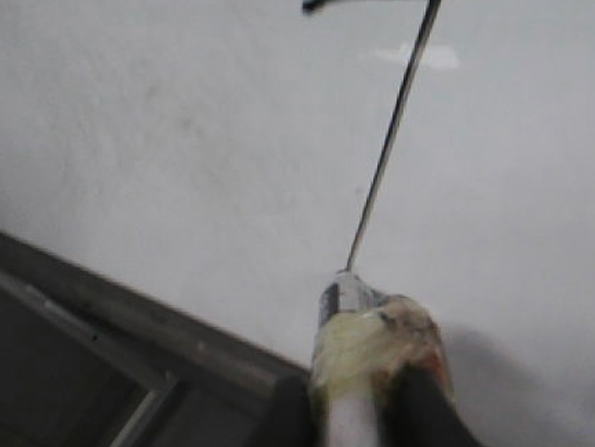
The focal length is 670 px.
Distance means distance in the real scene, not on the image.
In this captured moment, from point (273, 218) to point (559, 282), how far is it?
96 mm

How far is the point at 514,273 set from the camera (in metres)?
0.166

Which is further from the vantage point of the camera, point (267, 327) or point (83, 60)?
point (83, 60)

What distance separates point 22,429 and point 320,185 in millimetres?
1172

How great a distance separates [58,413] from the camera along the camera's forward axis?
1243 mm

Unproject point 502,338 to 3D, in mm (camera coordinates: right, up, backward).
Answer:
(54, -30, -173)

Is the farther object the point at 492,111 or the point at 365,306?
the point at 492,111

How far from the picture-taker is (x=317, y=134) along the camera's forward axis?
0.656 feet

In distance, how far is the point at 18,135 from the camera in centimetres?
32.1

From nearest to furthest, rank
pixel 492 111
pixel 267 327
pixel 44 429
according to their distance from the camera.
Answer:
pixel 492 111
pixel 267 327
pixel 44 429

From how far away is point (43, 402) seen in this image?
1.217m

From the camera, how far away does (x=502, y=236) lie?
0.166 meters

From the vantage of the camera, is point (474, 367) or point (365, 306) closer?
point (365, 306)

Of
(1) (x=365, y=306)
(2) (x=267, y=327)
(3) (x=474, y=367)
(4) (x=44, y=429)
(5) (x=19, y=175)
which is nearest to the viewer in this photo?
(1) (x=365, y=306)

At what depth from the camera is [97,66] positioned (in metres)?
0.266

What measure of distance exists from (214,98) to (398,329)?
13.2 cm

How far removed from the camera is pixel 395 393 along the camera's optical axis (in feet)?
0.333

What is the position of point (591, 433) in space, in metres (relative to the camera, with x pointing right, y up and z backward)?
(0.073, -0.052, -0.162)

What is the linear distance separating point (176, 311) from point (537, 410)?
150mm

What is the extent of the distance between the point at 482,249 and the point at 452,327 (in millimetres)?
26

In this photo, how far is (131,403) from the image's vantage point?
134.1 centimetres

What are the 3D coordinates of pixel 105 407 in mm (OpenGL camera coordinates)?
(-361, -348, -1303)

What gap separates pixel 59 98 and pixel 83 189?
0.125 feet
